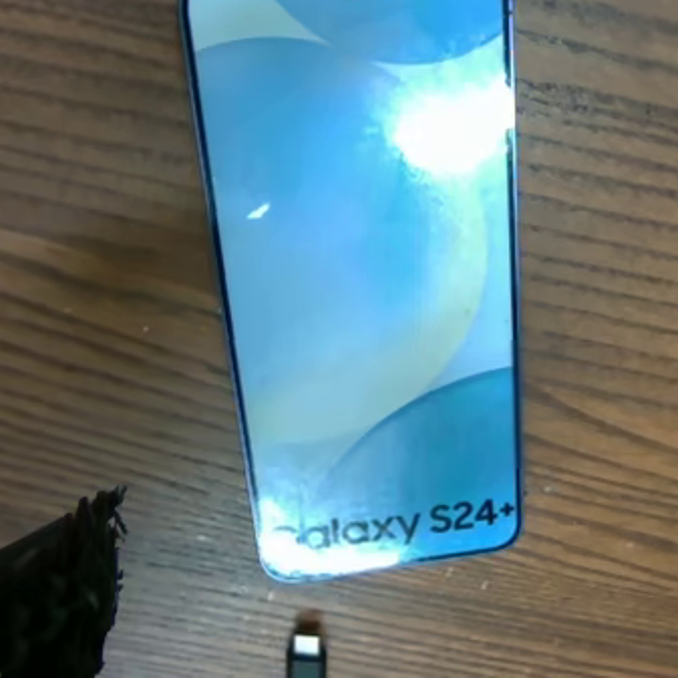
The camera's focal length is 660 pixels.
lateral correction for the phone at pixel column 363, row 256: left
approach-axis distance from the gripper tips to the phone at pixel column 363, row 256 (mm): 82
